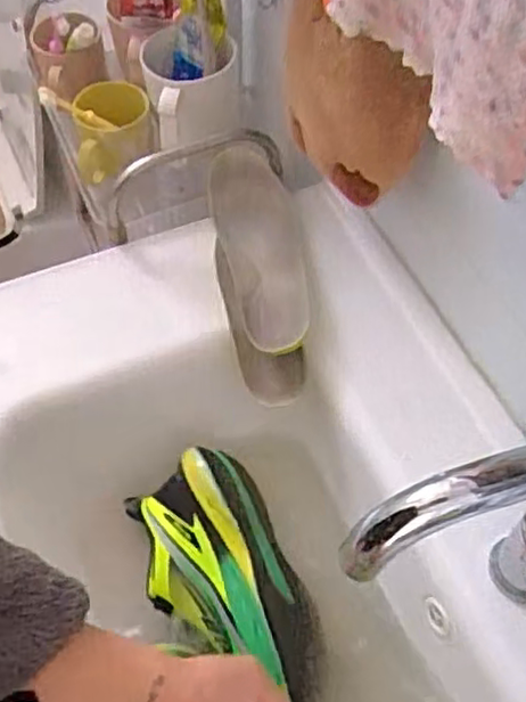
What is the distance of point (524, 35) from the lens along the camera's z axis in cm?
31.4

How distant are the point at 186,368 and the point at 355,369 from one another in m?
0.15

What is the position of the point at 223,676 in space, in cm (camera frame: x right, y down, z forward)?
(-2.4, 19.3, 44.7)

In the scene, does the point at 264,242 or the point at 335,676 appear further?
the point at 264,242

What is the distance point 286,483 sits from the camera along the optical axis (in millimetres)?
644

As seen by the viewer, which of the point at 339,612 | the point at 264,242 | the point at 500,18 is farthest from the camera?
the point at 264,242

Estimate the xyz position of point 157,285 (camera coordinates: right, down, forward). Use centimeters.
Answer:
(-9.4, -5.9, 66.5)

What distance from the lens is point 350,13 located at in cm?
41.3

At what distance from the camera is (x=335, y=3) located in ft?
1.39

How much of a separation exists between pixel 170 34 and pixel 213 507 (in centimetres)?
45.7

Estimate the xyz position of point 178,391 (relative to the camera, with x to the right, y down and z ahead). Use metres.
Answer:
(-0.071, 0.034, 0.622)

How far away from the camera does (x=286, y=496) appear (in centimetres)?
64.1

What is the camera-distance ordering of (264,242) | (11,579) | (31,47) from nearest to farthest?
1. (11,579)
2. (264,242)
3. (31,47)

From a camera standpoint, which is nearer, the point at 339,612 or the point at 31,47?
the point at 339,612

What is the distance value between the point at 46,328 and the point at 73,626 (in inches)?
12.54

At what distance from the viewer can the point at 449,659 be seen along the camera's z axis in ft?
1.79

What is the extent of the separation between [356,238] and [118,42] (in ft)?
1.05

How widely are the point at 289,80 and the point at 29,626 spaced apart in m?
0.48

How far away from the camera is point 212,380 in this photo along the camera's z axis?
0.62m

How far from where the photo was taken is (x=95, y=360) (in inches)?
24.61

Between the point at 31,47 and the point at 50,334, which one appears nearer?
the point at 50,334

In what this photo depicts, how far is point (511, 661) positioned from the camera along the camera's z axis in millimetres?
527

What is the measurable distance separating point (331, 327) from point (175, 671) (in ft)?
1.09
